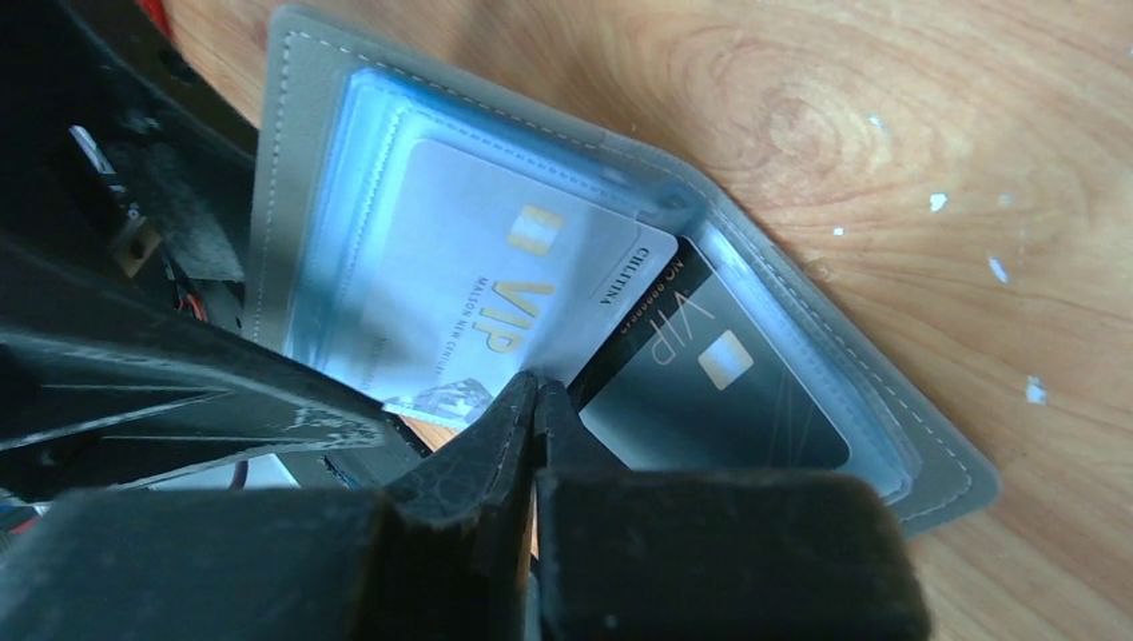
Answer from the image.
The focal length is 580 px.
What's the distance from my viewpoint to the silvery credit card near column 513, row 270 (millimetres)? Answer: 124 mm.
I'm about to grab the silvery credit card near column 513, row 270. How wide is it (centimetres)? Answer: 5.5 cm.
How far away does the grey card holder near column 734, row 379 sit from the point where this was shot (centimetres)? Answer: 11.6 cm.
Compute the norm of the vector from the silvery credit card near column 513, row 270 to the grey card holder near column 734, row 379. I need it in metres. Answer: 0.051 m.
